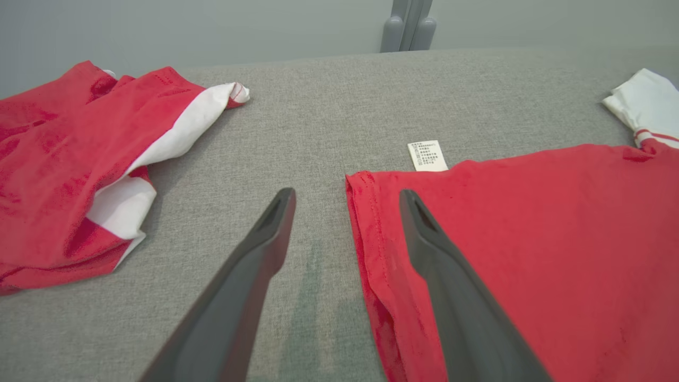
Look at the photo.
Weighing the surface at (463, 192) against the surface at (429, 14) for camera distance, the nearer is the surface at (463, 192).
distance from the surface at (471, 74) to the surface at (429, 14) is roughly 35.0 centimetres
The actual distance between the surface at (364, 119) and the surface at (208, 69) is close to 18.1 centimetres.
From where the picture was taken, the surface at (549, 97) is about 24.8 centimetres away.
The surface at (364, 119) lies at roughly 22.6 centimetres from the camera.
